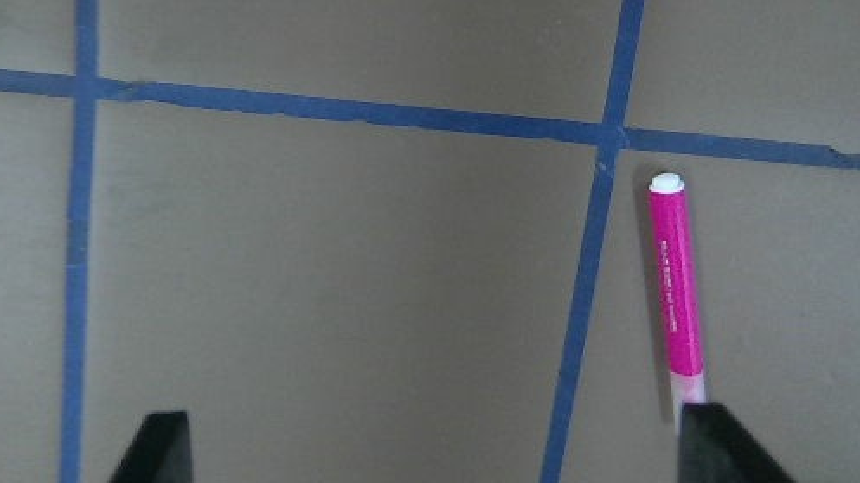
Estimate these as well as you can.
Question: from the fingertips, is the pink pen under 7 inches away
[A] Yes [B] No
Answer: [B] No

